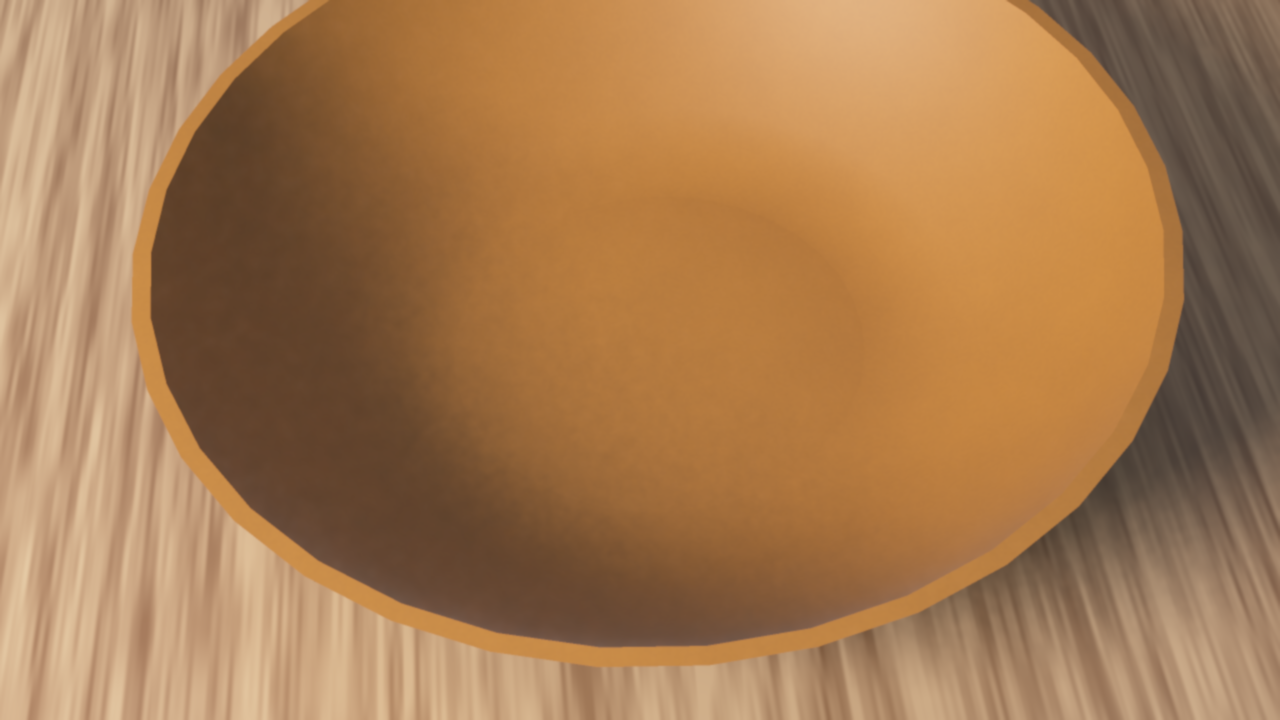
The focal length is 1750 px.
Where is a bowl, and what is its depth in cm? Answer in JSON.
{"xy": [656, 309], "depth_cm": 32.1}
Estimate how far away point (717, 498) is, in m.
0.294
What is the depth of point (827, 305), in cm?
32.0
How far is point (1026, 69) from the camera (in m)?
0.318
